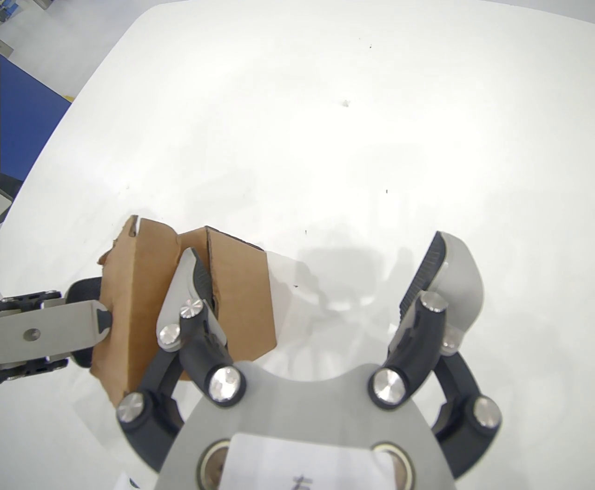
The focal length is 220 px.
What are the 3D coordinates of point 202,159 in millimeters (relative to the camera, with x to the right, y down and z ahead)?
(-116, -88, 254)

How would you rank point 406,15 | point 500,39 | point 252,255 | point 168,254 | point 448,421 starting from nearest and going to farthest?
1. point 448,421
2. point 168,254
3. point 252,255
4. point 500,39
5. point 406,15

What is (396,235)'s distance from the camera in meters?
0.178

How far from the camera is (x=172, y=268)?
0.375ft

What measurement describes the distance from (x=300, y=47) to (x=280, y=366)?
13.76 inches

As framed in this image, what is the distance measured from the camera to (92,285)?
14.4cm

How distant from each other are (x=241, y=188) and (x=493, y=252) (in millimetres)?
219

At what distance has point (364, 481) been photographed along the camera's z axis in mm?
41

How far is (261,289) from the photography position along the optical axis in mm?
168

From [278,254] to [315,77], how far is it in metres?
0.205

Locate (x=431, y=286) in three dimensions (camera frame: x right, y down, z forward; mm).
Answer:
(45, 18, 79)

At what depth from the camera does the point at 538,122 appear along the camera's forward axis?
0.172m

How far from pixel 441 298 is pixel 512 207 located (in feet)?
0.483

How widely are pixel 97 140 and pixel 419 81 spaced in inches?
17.63

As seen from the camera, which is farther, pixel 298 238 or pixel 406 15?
pixel 406 15

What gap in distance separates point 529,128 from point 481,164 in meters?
0.051

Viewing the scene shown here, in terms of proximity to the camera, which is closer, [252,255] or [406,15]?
[252,255]

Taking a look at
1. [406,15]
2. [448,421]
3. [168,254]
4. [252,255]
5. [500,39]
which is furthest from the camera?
[406,15]

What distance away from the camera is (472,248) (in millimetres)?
162

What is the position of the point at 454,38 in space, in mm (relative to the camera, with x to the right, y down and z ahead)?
(150, -198, 210)

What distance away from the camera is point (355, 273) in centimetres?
17.8

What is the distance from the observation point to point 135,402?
6.2 cm

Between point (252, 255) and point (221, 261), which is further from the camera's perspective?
point (252, 255)
